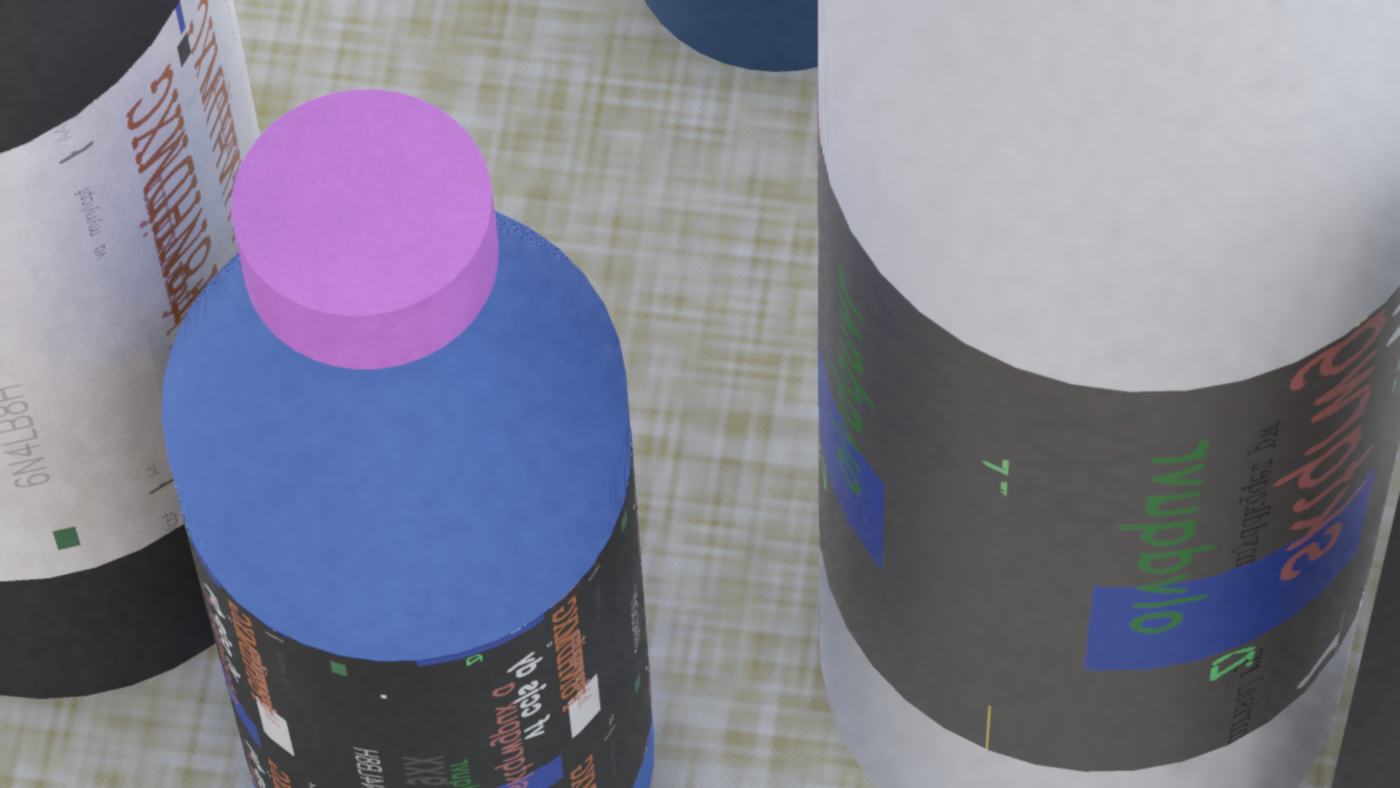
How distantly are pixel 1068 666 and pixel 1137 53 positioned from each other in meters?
0.135

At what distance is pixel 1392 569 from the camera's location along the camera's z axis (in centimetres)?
58.6

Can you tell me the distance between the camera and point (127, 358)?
639mm

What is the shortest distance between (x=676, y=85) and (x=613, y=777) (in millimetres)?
130

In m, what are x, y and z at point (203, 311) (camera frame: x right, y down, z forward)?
(-0.061, -0.010, 0.607)

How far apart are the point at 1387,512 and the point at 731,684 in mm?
100

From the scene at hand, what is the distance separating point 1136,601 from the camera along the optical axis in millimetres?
616

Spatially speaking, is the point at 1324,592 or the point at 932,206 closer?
the point at 932,206

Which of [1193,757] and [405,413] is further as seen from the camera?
[1193,757]

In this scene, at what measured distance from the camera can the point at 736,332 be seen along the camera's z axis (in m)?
0.741

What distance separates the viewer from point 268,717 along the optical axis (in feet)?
2.125

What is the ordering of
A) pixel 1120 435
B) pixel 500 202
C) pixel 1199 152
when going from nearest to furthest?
pixel 1199 152
pixel 1120 435
pixel 500 202

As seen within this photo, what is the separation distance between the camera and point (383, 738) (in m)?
0.635

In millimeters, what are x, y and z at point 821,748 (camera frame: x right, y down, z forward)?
(17, 51, 710)

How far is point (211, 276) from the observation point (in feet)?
2.111

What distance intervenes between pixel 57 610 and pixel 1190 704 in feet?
0.524

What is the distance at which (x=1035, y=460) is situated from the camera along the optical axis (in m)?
0.587
